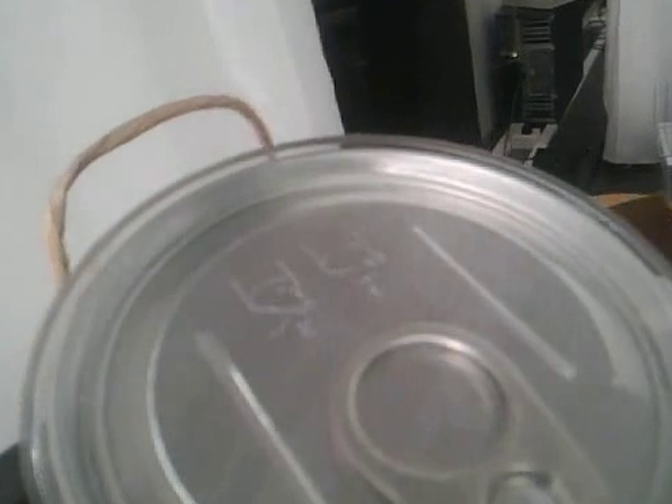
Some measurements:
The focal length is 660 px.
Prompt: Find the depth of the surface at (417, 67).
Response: Roughly 92.8 inches

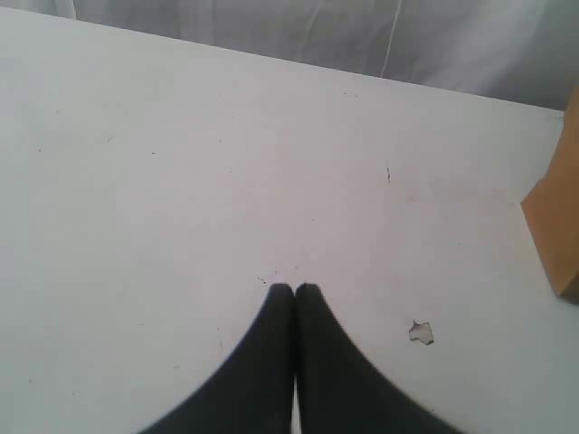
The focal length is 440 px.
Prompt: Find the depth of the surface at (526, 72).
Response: Roughly 30.1 inches

